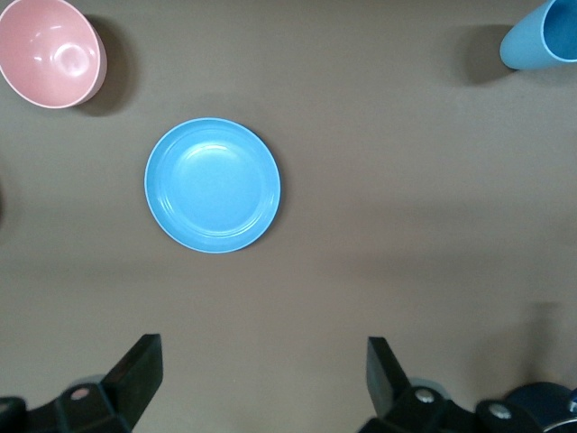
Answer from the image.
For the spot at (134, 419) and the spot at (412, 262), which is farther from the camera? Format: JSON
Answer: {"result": "spot at (412, 262)"}
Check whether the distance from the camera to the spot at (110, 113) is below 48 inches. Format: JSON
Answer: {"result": true}
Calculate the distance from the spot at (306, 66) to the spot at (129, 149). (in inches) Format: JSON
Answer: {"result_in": 11.2}
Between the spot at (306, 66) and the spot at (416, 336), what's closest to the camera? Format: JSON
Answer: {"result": "spot at (306, 66)"}
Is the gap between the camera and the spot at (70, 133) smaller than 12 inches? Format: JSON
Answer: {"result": false}
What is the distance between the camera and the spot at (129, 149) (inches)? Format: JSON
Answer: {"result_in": 20.4}
